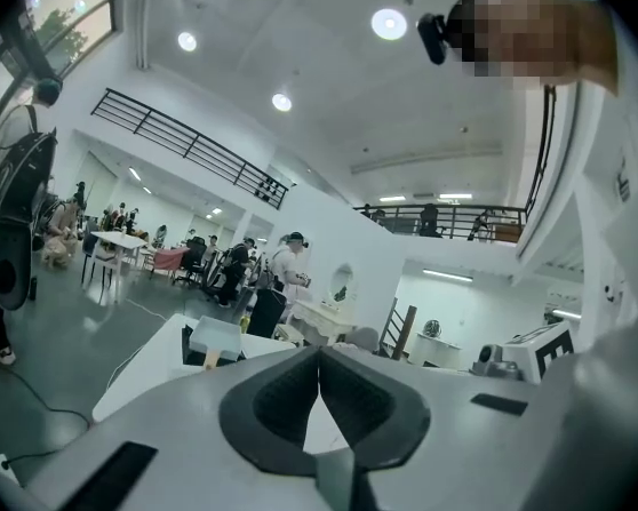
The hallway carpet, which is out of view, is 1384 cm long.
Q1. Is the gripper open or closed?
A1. The gripper looks closed, with its jaw tips together.

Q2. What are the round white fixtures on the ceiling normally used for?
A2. Lighting the room

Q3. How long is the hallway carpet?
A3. 1384 cm

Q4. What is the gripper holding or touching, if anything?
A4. The gripper does not appear to be holding anything.

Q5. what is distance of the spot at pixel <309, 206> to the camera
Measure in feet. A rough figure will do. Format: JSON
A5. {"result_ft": 13}

